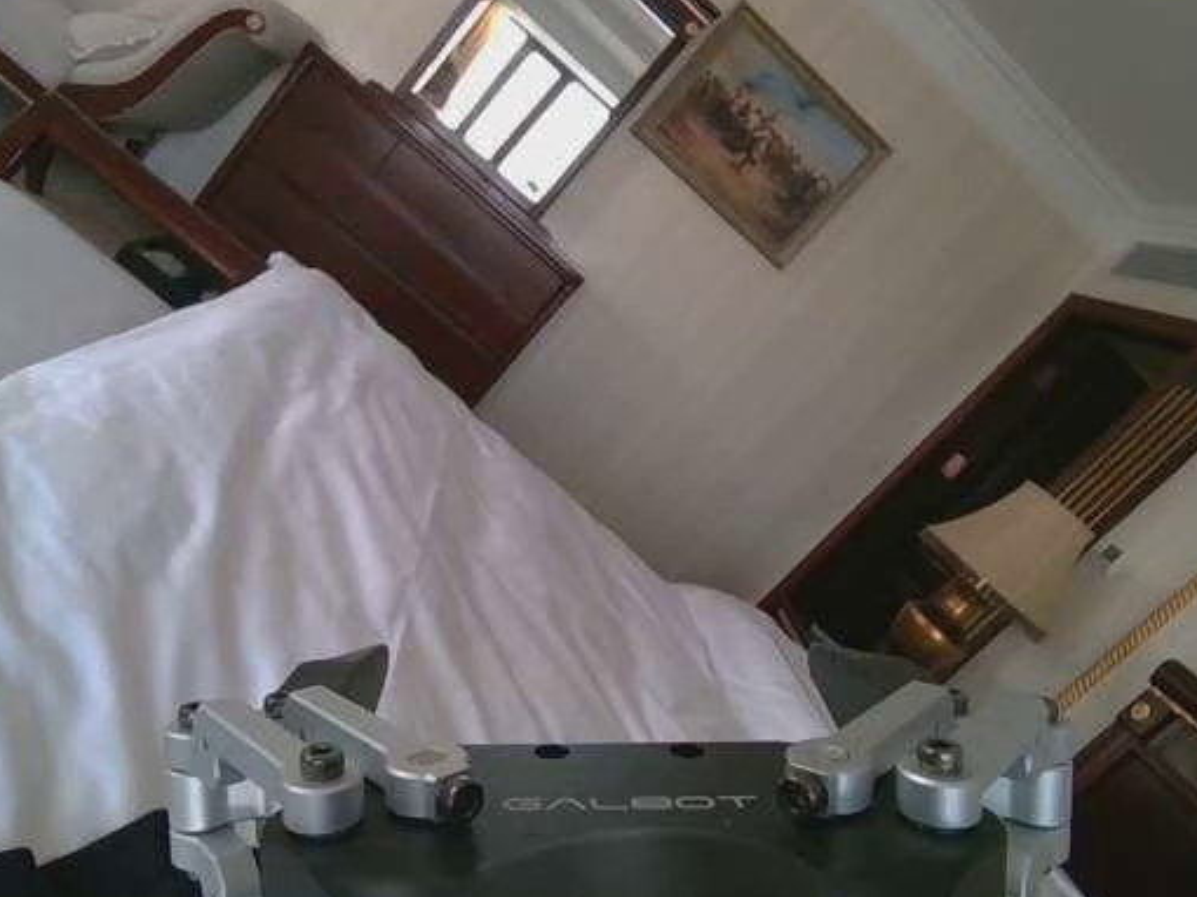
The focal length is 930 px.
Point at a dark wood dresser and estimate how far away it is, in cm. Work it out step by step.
Position in the image: (341, 179)
Edges: (255, 122), (539, 326)
Size in pixels = √((539 - 255)² + (326 - 122)²) = 350 px
True size ≈ 114.1 cm
Distance = focal length · true size / size in pixels = 930 · 114.1 / 350 = 303.2 cm
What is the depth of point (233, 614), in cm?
72.1
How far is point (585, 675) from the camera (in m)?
1.13
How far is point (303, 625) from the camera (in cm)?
77.7
